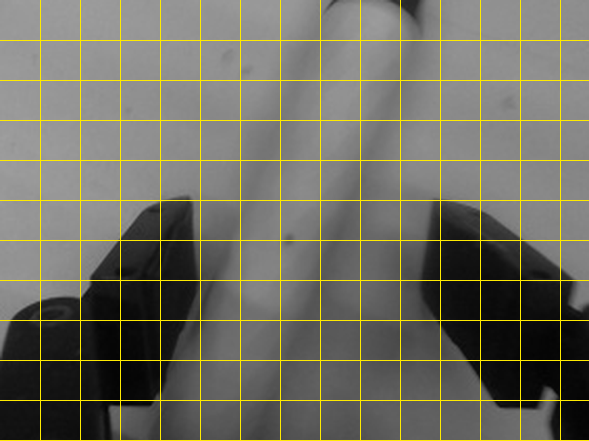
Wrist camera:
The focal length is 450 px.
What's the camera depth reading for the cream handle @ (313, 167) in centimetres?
11.2
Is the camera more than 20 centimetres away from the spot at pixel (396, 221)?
No
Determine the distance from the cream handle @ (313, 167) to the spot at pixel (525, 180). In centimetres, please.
7.1
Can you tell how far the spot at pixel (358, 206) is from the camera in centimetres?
13.3
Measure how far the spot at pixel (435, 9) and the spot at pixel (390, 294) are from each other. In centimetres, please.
9.4
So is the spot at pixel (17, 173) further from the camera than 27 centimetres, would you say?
No
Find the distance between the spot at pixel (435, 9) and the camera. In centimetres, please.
14.9
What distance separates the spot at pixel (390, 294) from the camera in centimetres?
12.9
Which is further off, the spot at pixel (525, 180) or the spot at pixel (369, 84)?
spot at pixel (525, 180)
